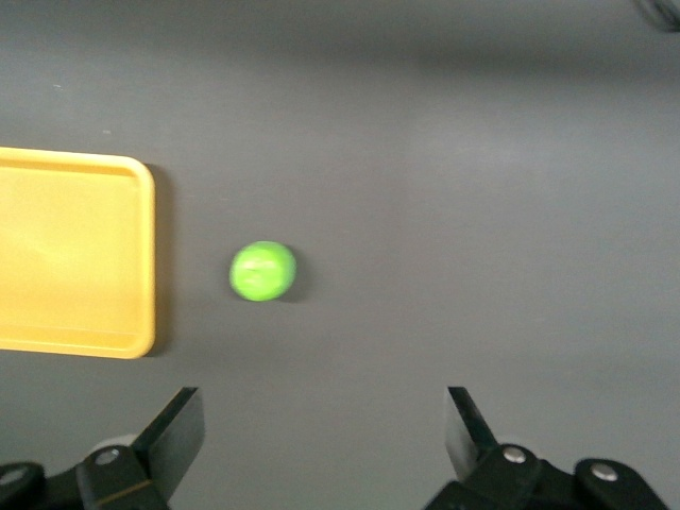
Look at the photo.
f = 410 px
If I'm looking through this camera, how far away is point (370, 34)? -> approximately 508 millimeters
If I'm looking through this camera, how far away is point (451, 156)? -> approximately 529 millimeters
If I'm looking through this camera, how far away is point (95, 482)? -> approximately 98 millimeters
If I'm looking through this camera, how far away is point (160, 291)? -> approximately 564 millimeters
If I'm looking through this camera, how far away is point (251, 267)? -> approximately 489 millimeters
